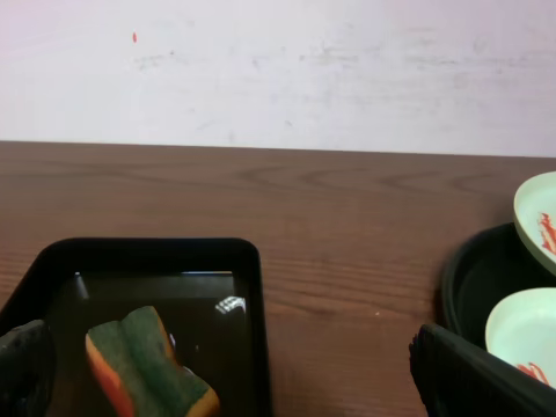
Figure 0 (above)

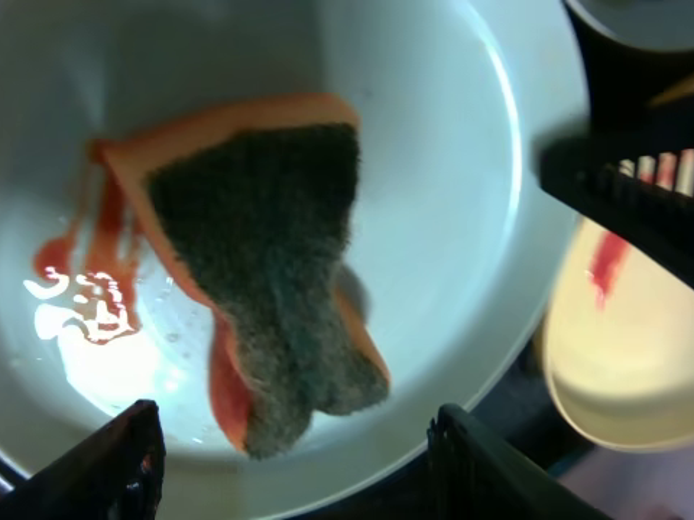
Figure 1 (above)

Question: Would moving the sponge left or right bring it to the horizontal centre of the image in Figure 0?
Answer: Right

